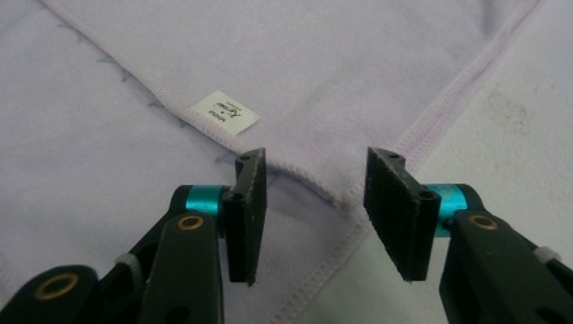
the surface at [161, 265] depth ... 5.5 cm
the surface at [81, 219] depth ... 11.6 cm
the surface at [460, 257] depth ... 6.1 cm
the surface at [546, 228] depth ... 11.4 cm
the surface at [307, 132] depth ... 14.1 cm
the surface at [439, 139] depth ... 13.8 cm
